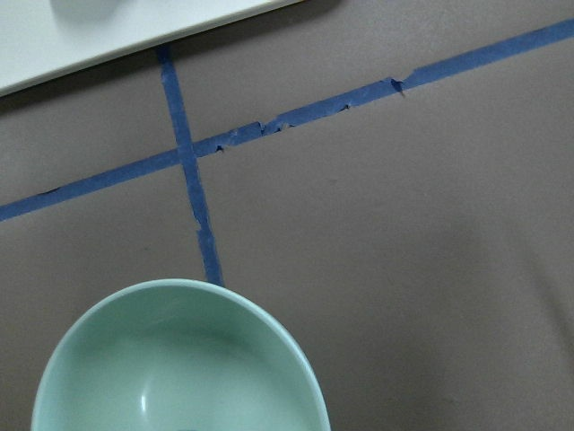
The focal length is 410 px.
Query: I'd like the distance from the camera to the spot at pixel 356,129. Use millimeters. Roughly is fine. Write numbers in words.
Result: two hundred twenty-nine millimetres
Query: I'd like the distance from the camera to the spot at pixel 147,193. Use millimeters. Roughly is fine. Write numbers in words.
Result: two hundred fifty millimetres
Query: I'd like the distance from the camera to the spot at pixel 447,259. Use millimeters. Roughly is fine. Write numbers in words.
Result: two hundred twelve millimetres
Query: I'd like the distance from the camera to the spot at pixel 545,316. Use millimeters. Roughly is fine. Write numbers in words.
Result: two hundred millimetres
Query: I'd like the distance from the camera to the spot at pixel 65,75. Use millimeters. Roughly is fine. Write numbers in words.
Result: two hundred seventy-one millimetres
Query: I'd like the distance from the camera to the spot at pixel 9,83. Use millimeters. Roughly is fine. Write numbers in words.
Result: two hundred seventy-one millimetres
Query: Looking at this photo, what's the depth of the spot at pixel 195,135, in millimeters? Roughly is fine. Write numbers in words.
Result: two hundred forty-eight millimetres
